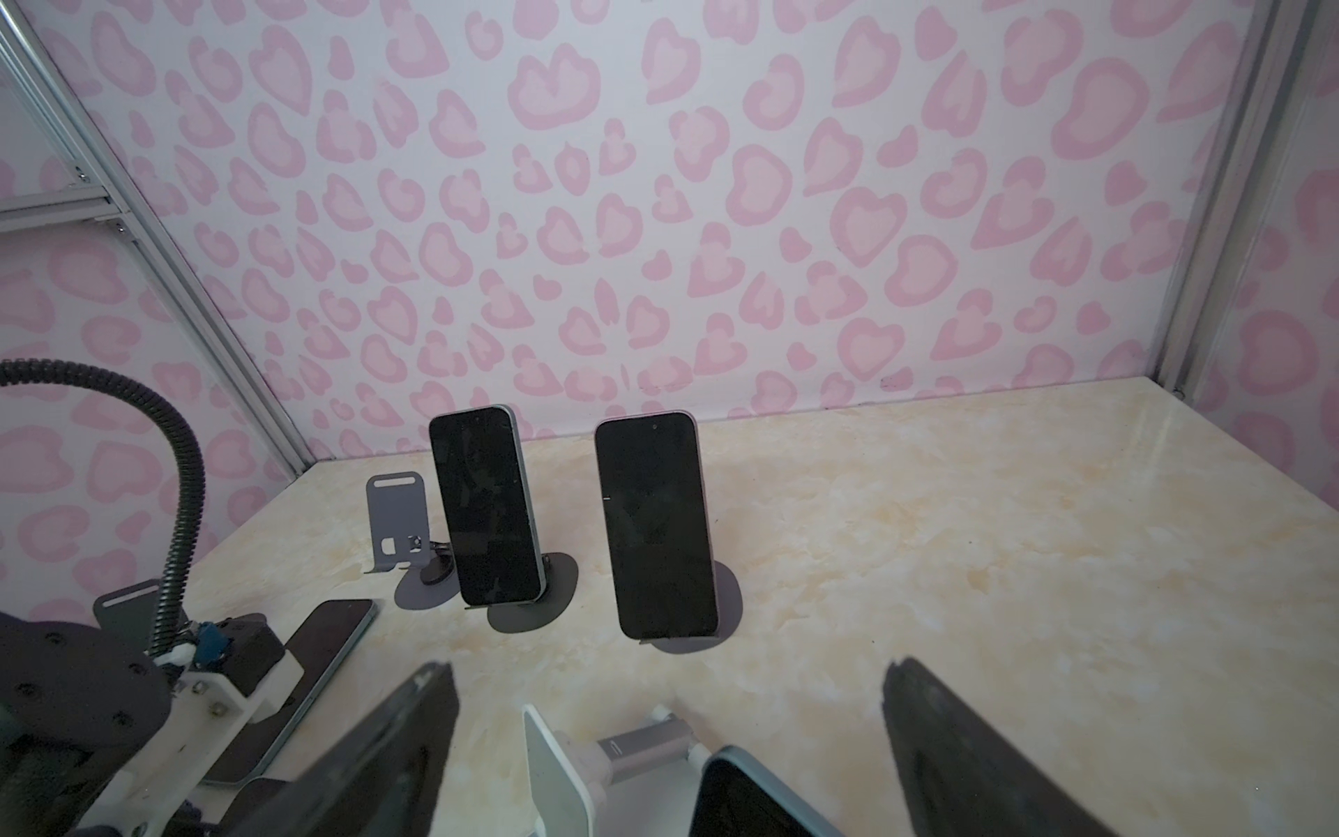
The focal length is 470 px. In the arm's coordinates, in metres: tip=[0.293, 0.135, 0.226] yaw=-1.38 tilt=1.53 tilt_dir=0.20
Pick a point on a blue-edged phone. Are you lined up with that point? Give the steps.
Blue-edged phone: at (746, 800)
Where the gripper would land, going straight down: below the picture
Gap right in the picture ≈ 0.007 m
Gap up in the picture ≈ 0.017 m
Picture right, in the arm's axes = (cos(yaw), sin(yaw)) = (cos(-1.38), sin(-1.38)) = (0.190, -0.982)
Picture up, in the arm's axes = (-sin(yaw), cos(yaw)) = (0.982, 0.190)
Move = gap right × picture right + gap up × picture up = 0.007 × (0.190, -0.982) + 0.017 × (0.982, 0.190) = (0.018, -0.004) m
New position = tip + move = (0.293, 0.135) + (0.018, -0.004) = (0.311, 0.131) m
Distance to move = √(0.018² + (-0.004)²) = 0.018 m
Lined up (within 0.02 m)? 0.018 < 0.02, so yes
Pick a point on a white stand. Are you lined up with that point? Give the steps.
White stand: at (574, 771)
Where the gripper would land, going straight down: below the picture
Gap right in the picture ≈ -0.067 m
Gap up in the picture ≈ 0.050 m
Picture right, in the arm's axes = (cos(yaw), sin(yaw)) = (cos(-1.38), sin(-1.38)) = (0.190, -0.982)
Picture up, in the arm's axes = (-sin(yaw), cos(yaw)) = (0.982, 0.190)
Move = gap right × picture right + gap up × picture up = -0.067 × (0.190, -0.982) + 0.050 × (0.982, 0.190) = (0.036, 0.075) m
New position = tip + move = (0.293, 0.135) + (0.036, 0.075) = (0.329, 0.210) m
Distance to move = √(0.036² + 0.075²) = 0.083 m
Lined up (within 0.02 m)? 0.083 ≥ 0.02, so no
